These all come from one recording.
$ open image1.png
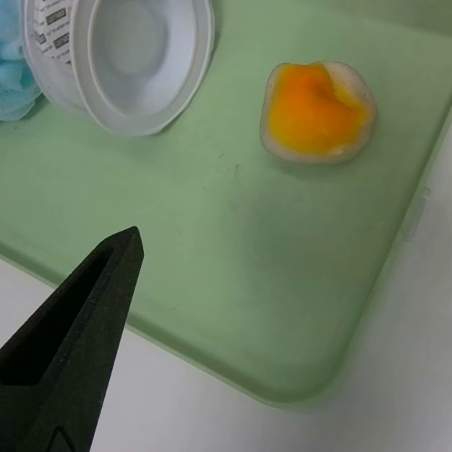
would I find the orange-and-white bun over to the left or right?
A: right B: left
A
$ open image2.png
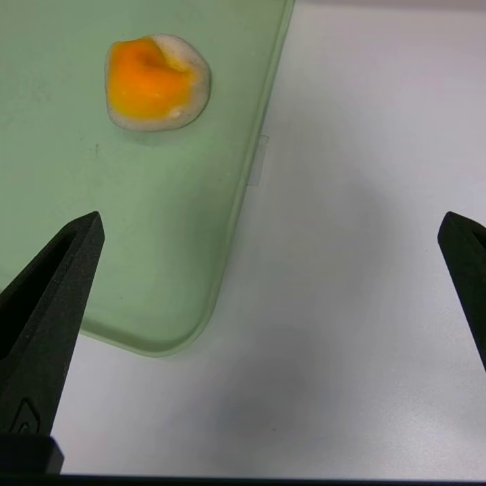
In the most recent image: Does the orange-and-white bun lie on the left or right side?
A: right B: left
B
